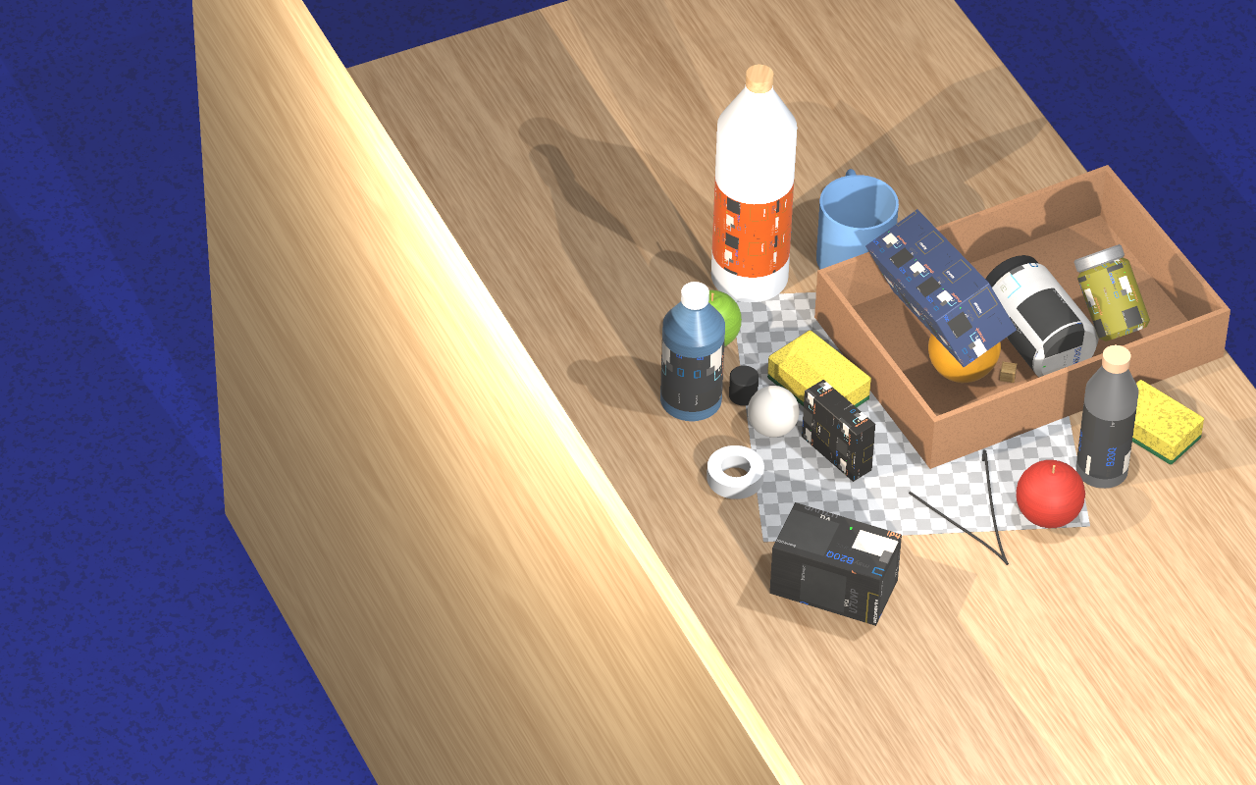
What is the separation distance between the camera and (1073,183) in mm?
5536

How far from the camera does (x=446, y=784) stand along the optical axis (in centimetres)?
561.8

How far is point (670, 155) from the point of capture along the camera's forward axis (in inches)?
222.86

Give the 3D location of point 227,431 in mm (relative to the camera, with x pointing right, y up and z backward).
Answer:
(-501, -48, -6074)

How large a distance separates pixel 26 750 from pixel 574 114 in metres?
1.048

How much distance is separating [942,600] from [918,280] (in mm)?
369

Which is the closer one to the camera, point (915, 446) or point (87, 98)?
point (915, 446)

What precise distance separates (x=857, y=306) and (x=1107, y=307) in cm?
30.4

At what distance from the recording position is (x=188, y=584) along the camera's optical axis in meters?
6.139

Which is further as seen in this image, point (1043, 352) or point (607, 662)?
point (1043, 352)

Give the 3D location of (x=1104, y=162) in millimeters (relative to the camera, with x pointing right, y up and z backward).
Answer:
(656, 317, -6698)

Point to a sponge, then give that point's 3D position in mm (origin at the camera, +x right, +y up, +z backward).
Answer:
(1165,424), at (589, -35, -5333)

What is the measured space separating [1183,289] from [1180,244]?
3.708ft

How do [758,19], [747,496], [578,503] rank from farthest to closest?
1. [758,19]
2. [747,496]
3. [578,503]

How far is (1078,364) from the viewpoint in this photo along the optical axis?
5.335 m

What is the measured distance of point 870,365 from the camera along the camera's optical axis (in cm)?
538.0

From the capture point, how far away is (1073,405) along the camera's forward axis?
5.376 meters

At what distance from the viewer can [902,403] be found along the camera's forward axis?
5335 mm

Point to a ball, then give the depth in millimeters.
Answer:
(773, 411), 5314 millimeters
